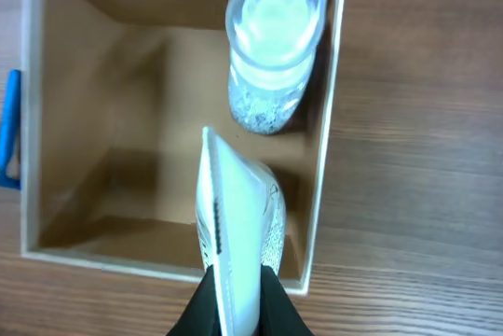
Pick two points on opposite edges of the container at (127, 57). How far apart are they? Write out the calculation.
Physical span ~ 18.9 cm
Edges: (22, 144), (325, 148)
Span in the image = sqrt((325 - 22)**2 + (148 - 144)**2) = 303 px
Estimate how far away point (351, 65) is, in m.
0.267
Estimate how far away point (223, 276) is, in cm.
7.3
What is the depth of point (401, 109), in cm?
26.8
